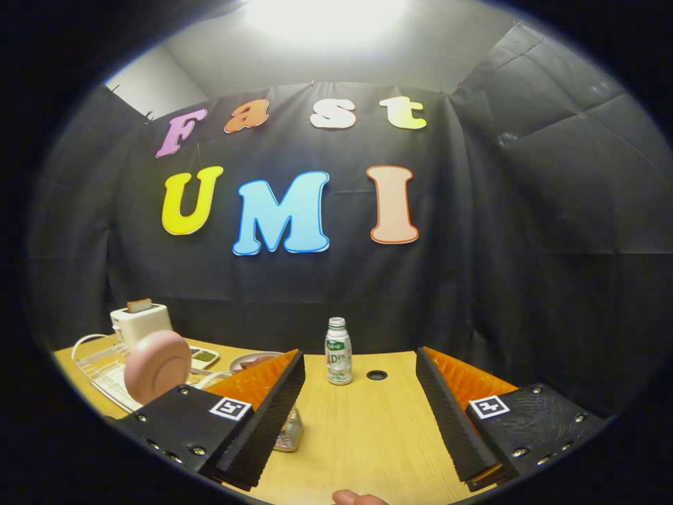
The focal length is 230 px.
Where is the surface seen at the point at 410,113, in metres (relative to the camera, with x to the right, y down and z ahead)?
(0.294, -0.699, 0.784)

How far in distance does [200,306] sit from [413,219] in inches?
33.03

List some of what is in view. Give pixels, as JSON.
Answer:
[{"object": "white wire dish rack", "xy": [102, 365]}]

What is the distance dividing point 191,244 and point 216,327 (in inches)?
14.33

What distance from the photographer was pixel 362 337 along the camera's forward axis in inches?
27.67

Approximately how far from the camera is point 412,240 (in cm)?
72.4

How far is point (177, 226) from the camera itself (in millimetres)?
759

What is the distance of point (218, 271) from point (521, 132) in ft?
3.77

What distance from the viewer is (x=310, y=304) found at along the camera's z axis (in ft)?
2.34

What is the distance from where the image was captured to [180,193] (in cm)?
77.3

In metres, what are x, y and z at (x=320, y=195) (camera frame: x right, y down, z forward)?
(-0.055, -0.216, 0.740)

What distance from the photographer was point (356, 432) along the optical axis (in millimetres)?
277

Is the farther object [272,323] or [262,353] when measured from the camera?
[272,323]

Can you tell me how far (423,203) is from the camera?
0.74 metres

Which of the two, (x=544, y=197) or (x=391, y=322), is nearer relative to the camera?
(x=544, y=197)

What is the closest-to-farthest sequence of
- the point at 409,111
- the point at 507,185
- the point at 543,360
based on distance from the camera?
the point at 543,360 → the point at 507,185 → the point at 409,111

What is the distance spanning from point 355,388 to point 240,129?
113.2 cm

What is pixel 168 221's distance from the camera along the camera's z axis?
0.76 m
